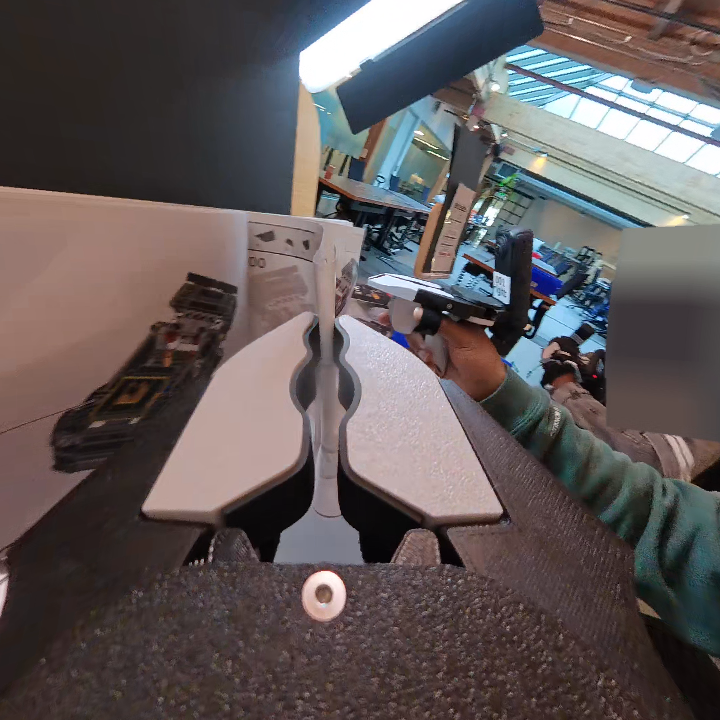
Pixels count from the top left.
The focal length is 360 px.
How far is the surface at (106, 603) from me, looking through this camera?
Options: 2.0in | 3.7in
2.0in
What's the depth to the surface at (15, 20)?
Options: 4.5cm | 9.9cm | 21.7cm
9.9cm
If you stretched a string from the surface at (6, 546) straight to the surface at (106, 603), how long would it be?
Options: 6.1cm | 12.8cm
12.8cm
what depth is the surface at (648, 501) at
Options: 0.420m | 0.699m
0.420m
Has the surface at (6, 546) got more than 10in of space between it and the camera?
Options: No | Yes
No
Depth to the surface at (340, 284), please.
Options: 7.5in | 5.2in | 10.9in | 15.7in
7.5in
